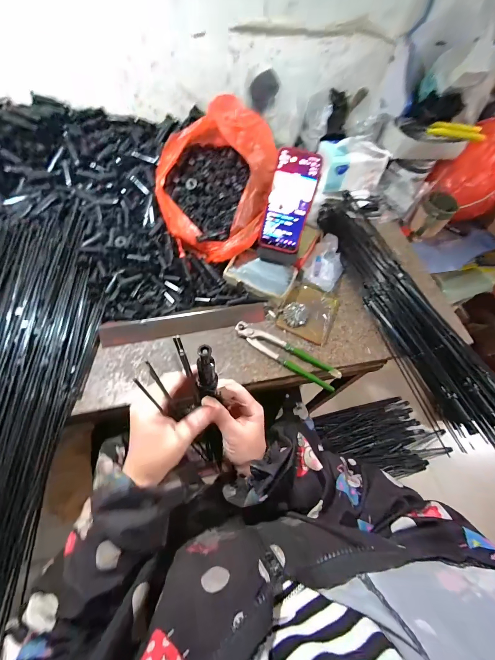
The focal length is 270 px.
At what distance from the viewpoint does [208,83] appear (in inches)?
24.56

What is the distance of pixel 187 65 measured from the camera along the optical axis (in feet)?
1.953

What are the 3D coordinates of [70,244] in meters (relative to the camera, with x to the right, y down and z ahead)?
(-0.315, -0.152, 0.485)

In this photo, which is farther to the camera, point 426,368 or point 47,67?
point 47,67

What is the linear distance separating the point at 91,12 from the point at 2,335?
2.009 feet

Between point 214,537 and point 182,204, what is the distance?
534mm

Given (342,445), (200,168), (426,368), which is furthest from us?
(342,445)

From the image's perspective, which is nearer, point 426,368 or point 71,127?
point 426,368

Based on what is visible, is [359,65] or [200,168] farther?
[359,65]

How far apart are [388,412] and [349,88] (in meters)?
1.135

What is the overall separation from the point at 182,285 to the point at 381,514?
0.440 m

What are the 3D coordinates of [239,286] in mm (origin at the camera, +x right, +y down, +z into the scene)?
(-15, -83, 519)

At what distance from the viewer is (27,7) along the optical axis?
1.598 feet

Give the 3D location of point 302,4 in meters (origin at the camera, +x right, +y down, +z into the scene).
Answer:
(0.111, -0.654, 0.548)

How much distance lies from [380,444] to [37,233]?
1319 millimetres

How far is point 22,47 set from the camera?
20.57 inches

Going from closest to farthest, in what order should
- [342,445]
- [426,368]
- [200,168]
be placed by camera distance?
1. [426,368]
2. [200,168]
3. [342,445]

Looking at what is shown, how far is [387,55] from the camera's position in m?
0.649

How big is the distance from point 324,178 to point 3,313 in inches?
27.67

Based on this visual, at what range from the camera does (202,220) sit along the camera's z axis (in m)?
0.526

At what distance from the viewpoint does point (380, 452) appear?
3.760 ft

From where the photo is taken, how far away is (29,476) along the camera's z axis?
1.200ft

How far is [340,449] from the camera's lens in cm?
113.5
